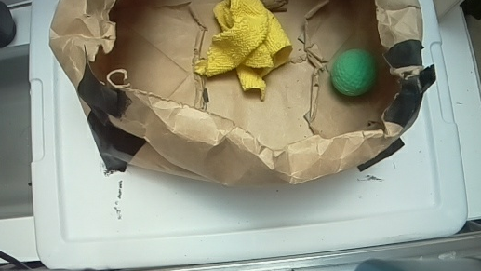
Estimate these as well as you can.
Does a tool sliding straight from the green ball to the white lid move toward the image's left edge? Yes
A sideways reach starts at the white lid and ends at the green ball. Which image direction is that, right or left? Right
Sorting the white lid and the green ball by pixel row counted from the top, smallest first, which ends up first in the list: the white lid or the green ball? The green ball
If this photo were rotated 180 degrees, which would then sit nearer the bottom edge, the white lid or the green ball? The green ball
